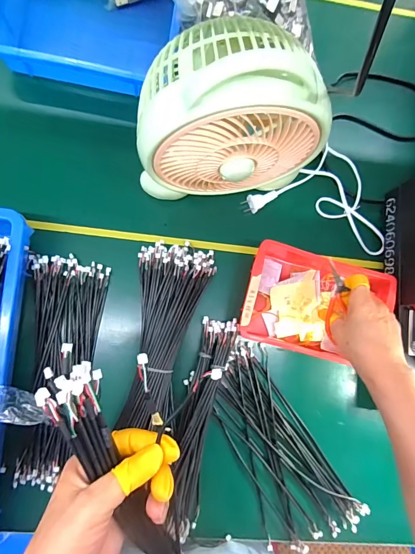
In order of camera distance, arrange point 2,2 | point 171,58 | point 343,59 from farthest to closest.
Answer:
1. point 343,59
2. point 2,2
3. point 171,58

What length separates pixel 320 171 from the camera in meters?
0.528

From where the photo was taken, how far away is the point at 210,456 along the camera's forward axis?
0.490 metres

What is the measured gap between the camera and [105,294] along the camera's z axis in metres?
0.498

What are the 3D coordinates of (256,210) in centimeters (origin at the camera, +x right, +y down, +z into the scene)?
(7.1, -9.7, 52.5)

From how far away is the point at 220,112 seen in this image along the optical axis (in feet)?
1.054

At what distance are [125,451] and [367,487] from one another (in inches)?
16.32

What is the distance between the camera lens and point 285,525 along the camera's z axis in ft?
1.606

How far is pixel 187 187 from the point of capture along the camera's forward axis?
47.1 cm

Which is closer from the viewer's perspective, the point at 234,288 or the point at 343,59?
the point at 234,288

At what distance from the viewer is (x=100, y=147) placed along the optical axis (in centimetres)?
61.2

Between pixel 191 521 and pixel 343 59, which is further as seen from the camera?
pixel 343 59

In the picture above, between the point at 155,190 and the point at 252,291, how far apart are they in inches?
7.47

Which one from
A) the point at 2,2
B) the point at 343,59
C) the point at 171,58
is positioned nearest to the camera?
the point at 171,58

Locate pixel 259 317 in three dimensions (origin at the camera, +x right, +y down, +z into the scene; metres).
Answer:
(0.074, 0.057, 0.513)

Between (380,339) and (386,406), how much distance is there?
6.9 cm

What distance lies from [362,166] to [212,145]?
30.8cm

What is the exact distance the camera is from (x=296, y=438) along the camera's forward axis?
0.497 m

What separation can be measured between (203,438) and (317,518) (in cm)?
19.8

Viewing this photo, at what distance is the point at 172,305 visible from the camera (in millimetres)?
479

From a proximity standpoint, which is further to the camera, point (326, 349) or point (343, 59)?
point (343, 59)

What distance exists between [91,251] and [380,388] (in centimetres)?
39.2

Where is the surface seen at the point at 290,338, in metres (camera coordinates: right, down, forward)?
(0.118, 0.087, 0.509)
